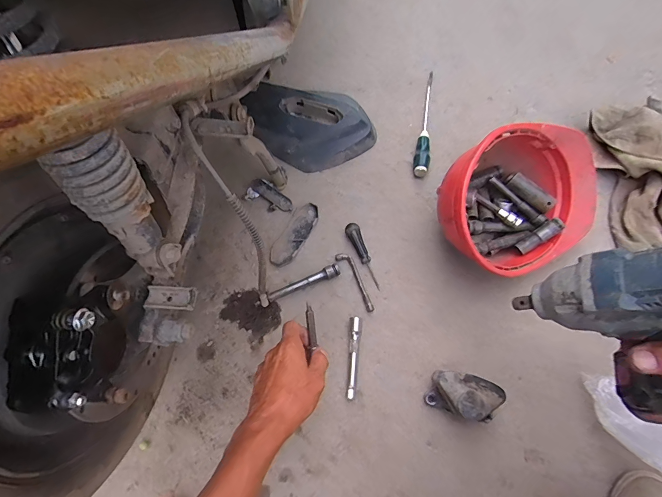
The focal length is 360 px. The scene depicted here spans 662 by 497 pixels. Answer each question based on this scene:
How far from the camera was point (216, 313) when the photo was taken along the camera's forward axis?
2.022ft

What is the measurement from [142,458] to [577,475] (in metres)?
0.633

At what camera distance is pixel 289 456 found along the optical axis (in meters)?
0.532

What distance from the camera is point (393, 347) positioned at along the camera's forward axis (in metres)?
0.586

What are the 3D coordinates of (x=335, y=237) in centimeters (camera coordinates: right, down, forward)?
(0.8, -2.0, 66.3)

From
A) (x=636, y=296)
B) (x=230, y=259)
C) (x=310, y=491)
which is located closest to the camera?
(x=636, y=296)

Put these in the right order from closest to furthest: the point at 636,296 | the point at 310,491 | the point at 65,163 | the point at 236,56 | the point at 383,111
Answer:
the point at 236,56 → the point at 65,163 → the point at 636,296 → the point at 310,491 → the point at 383,111

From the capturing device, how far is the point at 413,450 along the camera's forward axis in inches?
20.55

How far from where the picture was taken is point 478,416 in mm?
490

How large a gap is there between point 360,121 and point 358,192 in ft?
0.474

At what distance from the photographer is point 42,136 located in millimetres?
86

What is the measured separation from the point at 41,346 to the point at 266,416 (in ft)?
0.652

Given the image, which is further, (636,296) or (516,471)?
(516,471)

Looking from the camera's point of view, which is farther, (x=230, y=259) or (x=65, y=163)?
(x=230, y=259)

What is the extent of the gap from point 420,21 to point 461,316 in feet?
2.458

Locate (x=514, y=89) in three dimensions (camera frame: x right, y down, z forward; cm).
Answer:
(40.5, -35.1, 79.4)

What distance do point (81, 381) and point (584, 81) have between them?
1.065 m

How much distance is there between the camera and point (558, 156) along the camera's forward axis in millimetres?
584

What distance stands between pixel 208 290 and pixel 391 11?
0.782 m

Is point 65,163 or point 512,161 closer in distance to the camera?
point 65,163

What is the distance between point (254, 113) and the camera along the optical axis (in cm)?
72.5

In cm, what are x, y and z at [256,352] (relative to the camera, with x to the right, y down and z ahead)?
(-12.3, 17.0, 59.0)

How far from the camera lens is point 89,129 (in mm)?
101
